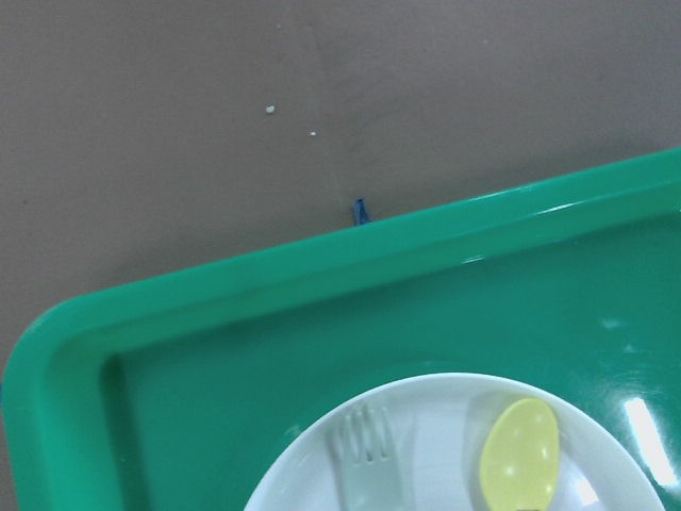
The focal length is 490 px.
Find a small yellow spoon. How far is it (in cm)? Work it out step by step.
Position in the image: (521, 452)
Edges: (482, 454), (559, 454)
Span in pixels = 559 - 482 = 77 px
True span ≈ 3.2 cm
Distance = focal length · true span / span in pixels = 490 · 3.2 / 77 = 20.4 cm
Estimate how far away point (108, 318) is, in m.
0.18
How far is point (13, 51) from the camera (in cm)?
23.2
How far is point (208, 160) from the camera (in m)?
0.23
